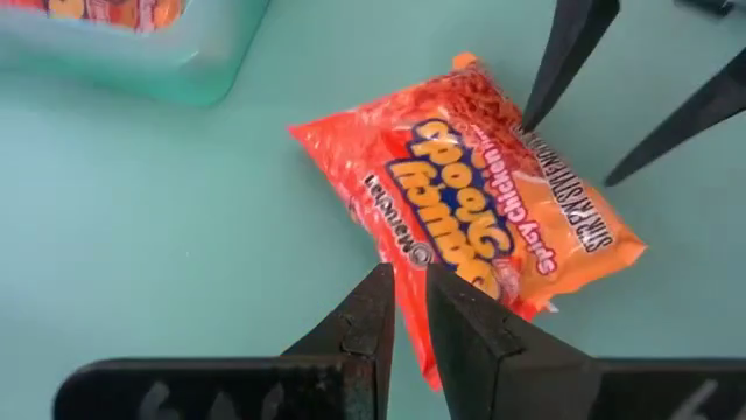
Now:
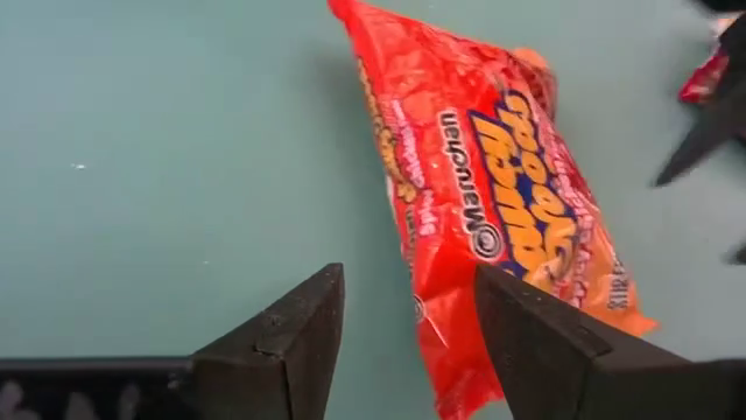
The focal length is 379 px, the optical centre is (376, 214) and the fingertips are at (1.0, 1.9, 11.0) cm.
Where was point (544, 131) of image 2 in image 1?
[470, 132]
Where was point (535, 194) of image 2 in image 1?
[460, 198]
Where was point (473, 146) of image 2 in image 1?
[395, 189]
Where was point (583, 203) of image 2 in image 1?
[514, 184]
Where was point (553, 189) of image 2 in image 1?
[478, 185]
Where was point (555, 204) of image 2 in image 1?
[478, 201]
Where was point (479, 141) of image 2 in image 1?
[399, 183]
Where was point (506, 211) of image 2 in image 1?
[433, 226]
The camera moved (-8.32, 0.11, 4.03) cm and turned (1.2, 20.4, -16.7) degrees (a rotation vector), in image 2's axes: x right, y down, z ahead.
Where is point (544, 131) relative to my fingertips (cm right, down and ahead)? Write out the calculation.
Same point in image 1: (470, 132)
Lens distortion: small
Corrected for the turn = (470, 132) rotated by (-1.2, -20.4, 16.7) degrees = (353, 153)
Parallax in x = 353 - 544 = -191 px
Pixels from centre = 353 - 376 = -23 px
Depth = (focal length × move right - pixels from centre × move ahead) / parallax = (379 × (-8.32) - (-23) × 4.03) / (-191) = (-3153.28 - (-92.69)) / (-191) = -3060.59 / (-191) = 16.0 cm
Right of the camera = (x - centre x) × depth / focal length = (544 - 376) × 16.0 / 379 = 7.1 cm
Down from the camera = (y - centre y) × depth / focal length = (131 - 214) × 16.0 / 379 = -3.5 cm
Offset = (right, down, depth) - fingertips = (7.1, -3.5, 16.0) - (1.0, 1.9, 11.0) = (6.1, -5.4, 5.0) cm
Between the fingers? no
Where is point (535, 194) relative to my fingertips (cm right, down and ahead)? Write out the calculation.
Same point in image 1: (460, 198)
Lens distortion: small
Corrected for the turn = (460, 198) rotated by (-1.2, -20.4, 16.7) degrees = (325, 211)
Parallax in x = 325 - 535 = -210 px
Pixels from centre = 325 - 376 = -51 px
Depth = (focal length × move right - pixels from centre × move ahead) / parallax = (379 × (-8.32) - (-51) × 4.03) / (-210) = (-3153.28 - (-205.53)) / (-210) = -2947.75 / (-210) = 14.0 cm
Right of the camera = (x - centre x) × depth / focal length = (535 - 376) × 14.0 / 379 = 5.9 cm
Down from the camera = (y - centre y) × depth / focal length = (194 - 214) × 14.0 / 379 = -0.7 cm
Offset = (right, down, depth) - fingertips = (5.9, -0.7, 14.0) - (1.0, 1.9, 11.0) = (4.9, -2.6, 3.0) cm
Between the fingers? no
